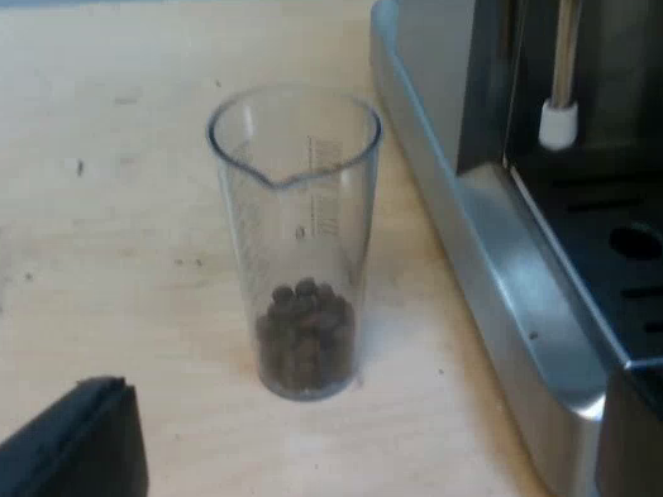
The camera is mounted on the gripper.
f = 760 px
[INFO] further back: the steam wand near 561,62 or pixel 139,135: pixel 139,135
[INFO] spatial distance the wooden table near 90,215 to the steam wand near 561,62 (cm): 22.8
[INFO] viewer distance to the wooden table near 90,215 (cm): 37.3
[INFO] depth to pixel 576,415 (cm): 22.5
